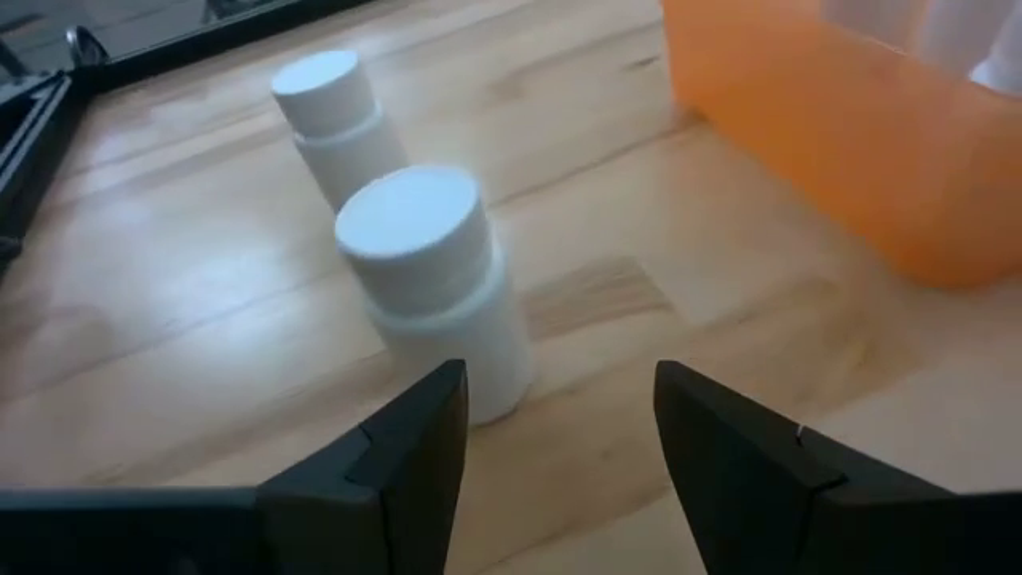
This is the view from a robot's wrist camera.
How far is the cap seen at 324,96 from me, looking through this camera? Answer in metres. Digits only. 0.188
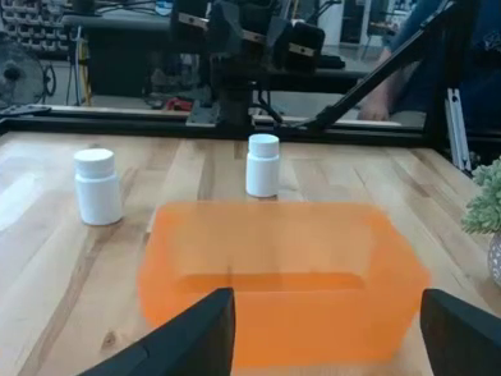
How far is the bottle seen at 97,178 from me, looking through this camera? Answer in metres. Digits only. 0.411
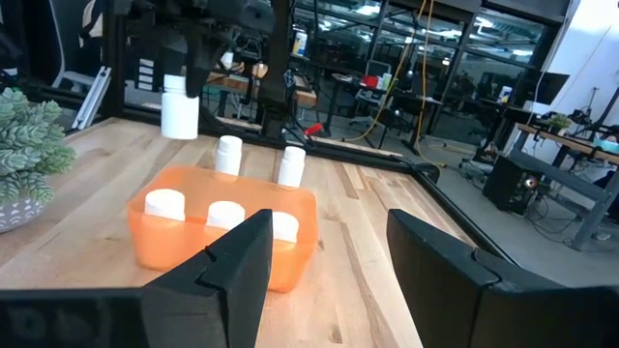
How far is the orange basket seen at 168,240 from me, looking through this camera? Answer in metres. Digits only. 0.294
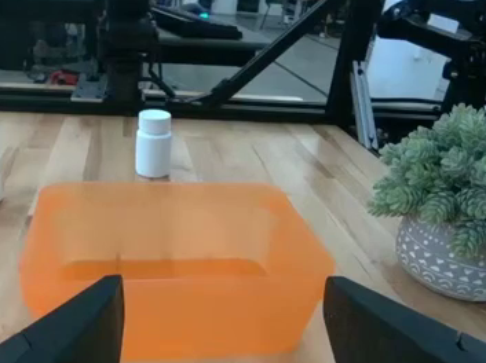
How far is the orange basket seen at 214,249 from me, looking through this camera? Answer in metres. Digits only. 0.377
